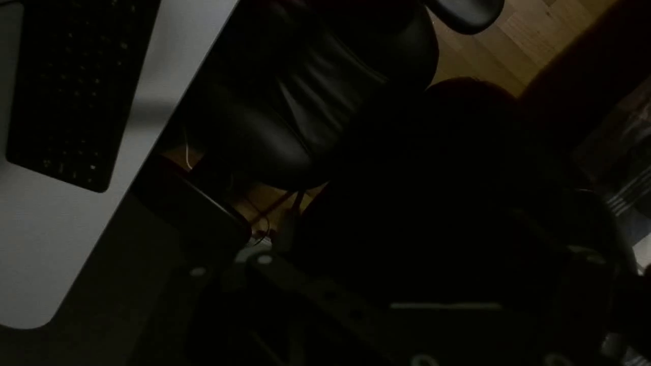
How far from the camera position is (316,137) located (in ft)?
2.663

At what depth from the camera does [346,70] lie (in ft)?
2.525

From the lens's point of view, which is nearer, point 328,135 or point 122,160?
point 122,160

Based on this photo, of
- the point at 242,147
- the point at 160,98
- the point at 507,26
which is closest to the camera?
the point at 160,98

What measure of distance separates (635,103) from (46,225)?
124.1cm

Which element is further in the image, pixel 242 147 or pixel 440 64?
pixel 440 64

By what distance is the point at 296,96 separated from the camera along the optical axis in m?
0.783

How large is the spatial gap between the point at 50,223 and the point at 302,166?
462 mm

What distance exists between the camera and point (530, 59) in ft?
3.913

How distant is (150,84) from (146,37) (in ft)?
0.213

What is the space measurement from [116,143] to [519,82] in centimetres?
119.6

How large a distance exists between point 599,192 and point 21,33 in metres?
1.097

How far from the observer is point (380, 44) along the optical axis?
72.8 centimetres

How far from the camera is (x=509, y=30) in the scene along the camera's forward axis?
3.785 feet

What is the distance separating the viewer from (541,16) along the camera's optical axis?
3.707ft

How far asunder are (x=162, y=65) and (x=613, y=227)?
0.582 m

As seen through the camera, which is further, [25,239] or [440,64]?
[440,64]

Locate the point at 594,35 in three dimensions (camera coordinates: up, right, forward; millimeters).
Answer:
(461, 823, 1155)

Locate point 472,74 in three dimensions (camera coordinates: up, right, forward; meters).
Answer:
(0.359, 0.474, 1.224)

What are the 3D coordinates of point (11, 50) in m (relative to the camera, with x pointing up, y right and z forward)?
(0.171, -0.404, 0.477)

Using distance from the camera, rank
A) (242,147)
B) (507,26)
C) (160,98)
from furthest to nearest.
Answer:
(507,26)
(242,147)
(160,98)

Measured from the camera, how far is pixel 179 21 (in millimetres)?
479

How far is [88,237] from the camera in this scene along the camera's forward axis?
0.613 metres
